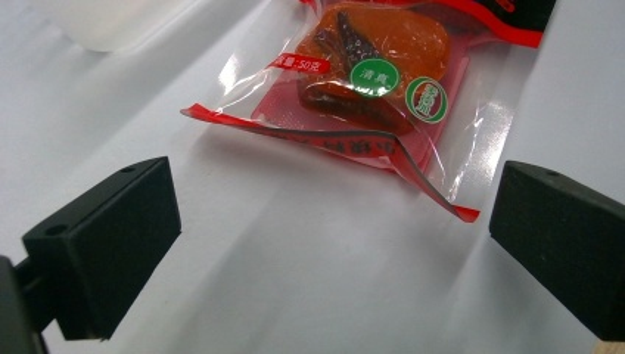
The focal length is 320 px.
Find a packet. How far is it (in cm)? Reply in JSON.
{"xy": [381, 81], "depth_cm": 11.1}
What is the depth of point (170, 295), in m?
0.113
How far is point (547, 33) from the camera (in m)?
0.140
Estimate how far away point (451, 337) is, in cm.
9.5
